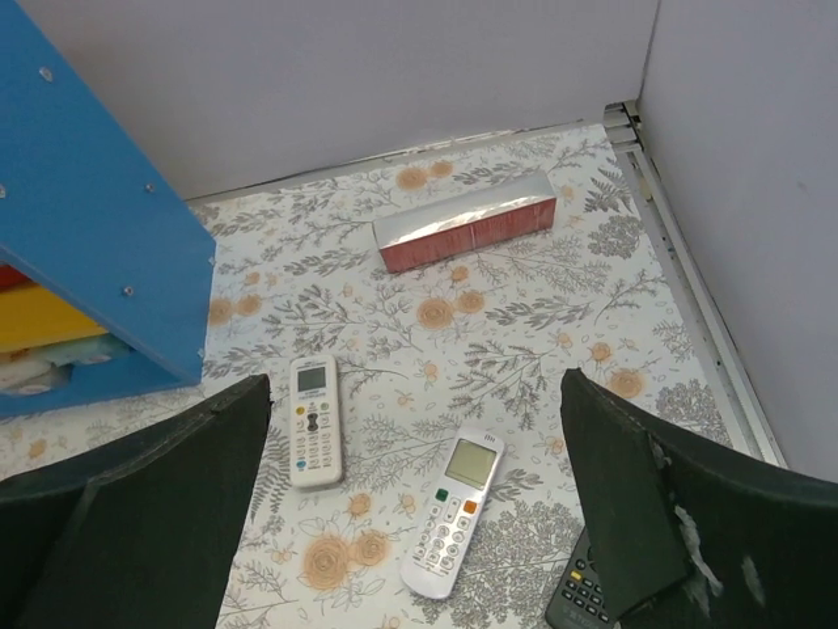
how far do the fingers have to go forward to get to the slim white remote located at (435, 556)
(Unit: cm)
4.2 cm ahead.
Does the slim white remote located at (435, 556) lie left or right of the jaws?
Going by the photo, right.
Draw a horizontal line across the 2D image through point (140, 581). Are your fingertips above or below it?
The fingertips appear above point (140, 581) in the 2D image.
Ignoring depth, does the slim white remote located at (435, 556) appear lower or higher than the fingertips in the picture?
In the picture, the slim white remote located at (435, 556) appears lower than the fingertips.
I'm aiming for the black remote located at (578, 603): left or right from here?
Right.
